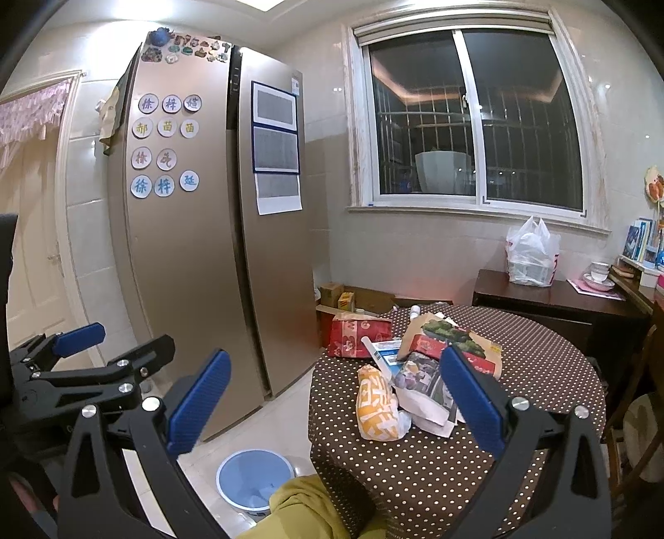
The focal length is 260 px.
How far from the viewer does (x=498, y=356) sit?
0.34 meters

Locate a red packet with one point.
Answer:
[358, 333]

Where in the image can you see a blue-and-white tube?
[380, 353]

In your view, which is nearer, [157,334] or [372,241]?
[157,334]

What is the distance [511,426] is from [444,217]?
1.41m

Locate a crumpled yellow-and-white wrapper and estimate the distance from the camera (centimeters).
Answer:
(377, 408), 28.5 centimeters

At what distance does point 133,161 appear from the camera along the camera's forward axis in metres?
0.57

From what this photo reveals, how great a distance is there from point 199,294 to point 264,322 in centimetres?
36.7

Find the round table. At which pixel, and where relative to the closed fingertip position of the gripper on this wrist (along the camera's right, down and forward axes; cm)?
(539, 373), offset (37.0, 13.5, 19.4)

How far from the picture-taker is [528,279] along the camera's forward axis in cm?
90.3

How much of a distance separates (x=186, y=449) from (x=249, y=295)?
1052 mm

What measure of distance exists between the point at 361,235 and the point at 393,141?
0.68 metres

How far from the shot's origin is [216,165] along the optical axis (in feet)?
2.71

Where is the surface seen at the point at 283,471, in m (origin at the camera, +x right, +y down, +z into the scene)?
(-0.163, 0.634, 0.651)

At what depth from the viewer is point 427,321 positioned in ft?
1.35

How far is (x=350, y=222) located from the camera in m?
1.63

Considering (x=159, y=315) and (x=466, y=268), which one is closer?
(x=159, y=315)

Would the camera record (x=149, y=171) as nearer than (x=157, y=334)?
Yes

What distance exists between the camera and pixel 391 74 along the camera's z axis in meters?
1.30

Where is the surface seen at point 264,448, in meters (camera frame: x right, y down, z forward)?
(-0.299, 0.753, 0.918)

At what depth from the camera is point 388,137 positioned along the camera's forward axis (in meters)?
1.49
